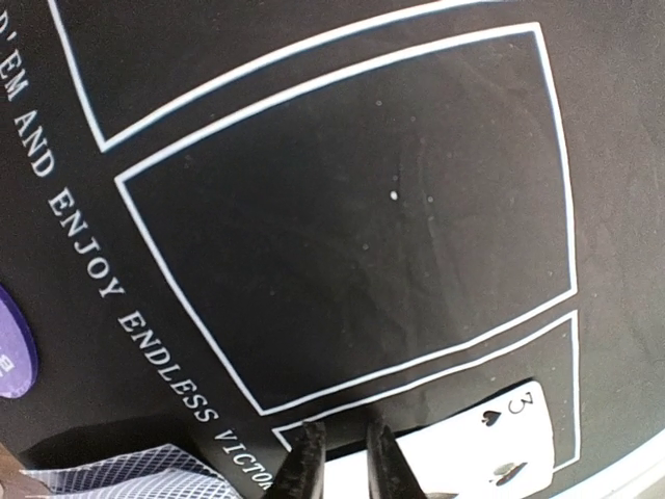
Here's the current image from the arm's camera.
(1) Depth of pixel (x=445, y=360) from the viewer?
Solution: 84 mm.
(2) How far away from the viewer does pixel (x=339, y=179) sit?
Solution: 66 mm.
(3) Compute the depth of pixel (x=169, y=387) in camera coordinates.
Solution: 81 mm.
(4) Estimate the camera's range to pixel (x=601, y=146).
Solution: 67 mm.
